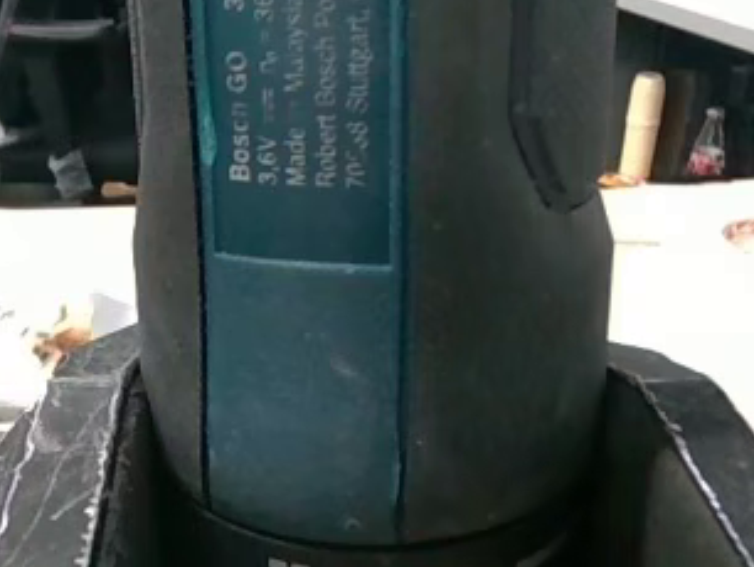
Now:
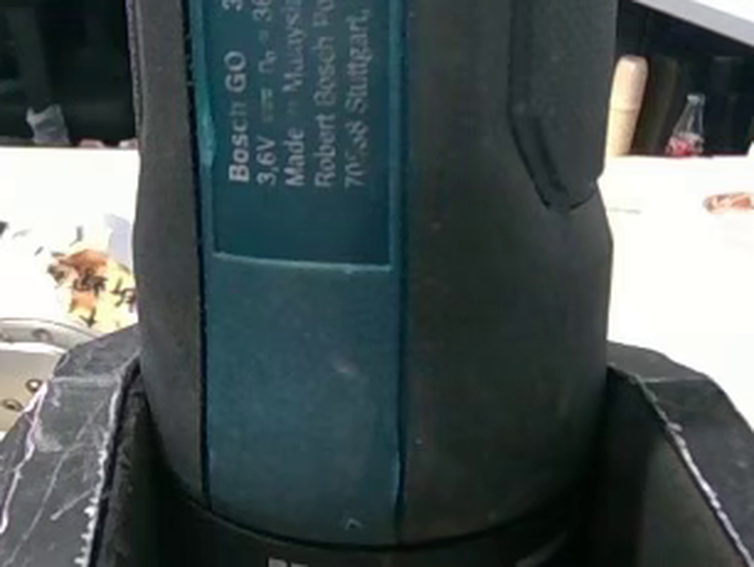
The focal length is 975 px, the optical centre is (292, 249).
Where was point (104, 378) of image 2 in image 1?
on the gripper
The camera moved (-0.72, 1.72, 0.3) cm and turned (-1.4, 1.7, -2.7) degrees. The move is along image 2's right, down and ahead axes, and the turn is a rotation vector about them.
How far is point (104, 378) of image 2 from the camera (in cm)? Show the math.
Same point in image 1: it moves with the camera, so can't triangulate
Estimated depth ≈ 8.0 cm
